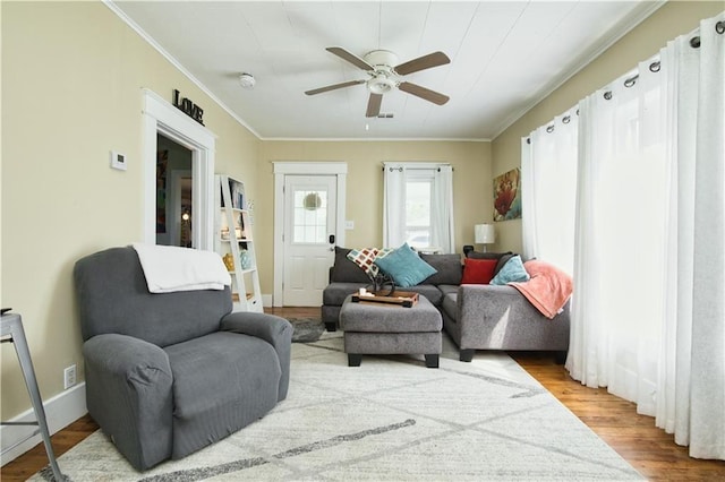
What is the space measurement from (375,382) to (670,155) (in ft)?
7.43

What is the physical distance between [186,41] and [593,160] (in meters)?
3.18

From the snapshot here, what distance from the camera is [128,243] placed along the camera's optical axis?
235 centimetres

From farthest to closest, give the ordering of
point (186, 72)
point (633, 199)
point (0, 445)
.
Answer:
point (186, 72) > point (633, 199) > point (0, 445)

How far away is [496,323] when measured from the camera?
2789 millimetres

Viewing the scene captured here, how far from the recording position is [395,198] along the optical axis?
16.3 ft

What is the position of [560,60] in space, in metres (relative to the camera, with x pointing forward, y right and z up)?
(2.77, 1.63, 1.49)

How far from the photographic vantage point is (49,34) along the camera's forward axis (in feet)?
5.80

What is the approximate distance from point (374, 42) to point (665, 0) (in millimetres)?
1792

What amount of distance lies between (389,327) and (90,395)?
190cm

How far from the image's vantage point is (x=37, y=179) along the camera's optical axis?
1705 mm

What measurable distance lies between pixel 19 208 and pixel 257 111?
2789 mm

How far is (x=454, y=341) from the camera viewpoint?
10.3ft

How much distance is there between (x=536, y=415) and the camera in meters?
1.97

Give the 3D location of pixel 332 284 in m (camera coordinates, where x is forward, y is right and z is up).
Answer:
(4.09, -0.37, -0.53)

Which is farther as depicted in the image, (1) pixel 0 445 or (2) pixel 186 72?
(2) pixel 186 72

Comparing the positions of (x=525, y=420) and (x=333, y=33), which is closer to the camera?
(x=525, y=420)

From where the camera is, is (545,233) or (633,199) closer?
(633,199)

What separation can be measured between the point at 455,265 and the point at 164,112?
3.52 metres

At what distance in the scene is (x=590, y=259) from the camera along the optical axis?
2.44 metres

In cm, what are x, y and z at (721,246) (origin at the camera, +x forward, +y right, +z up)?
(155, 165, -2)

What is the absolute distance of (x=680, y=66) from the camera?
1736 millimetres

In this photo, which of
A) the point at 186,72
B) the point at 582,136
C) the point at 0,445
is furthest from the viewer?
the point at 186,72
